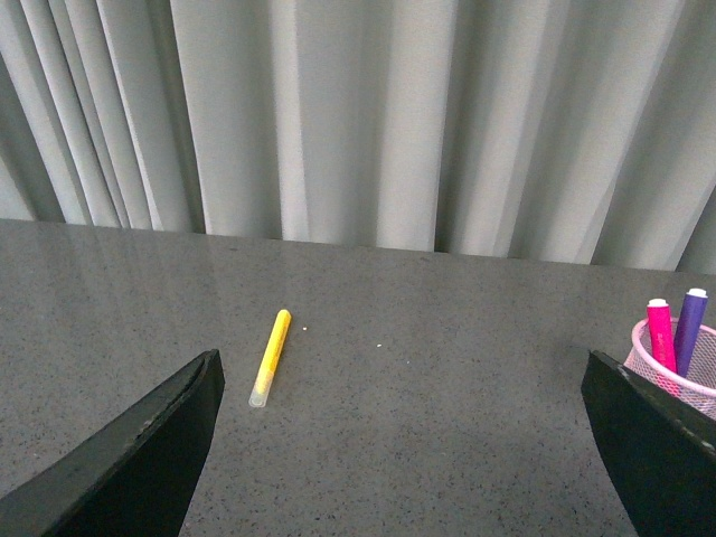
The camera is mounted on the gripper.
Could you tell me how far to the left or right the purple pen is from the fingers? I need it in cm. Roughly is fine.
27 centimeters to the right

With 46 centimeters more along my pointing direction, would I still be short of the purple pen? Write 1 for yes and 0 for no.
0

